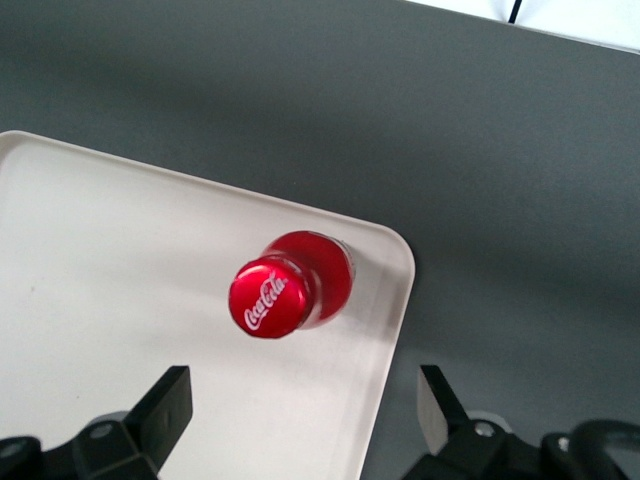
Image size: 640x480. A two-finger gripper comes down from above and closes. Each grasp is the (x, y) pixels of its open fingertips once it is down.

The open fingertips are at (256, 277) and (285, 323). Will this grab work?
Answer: No

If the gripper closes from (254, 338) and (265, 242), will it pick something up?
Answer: Yes

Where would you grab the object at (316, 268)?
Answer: [[266, 233], [331, 335]]

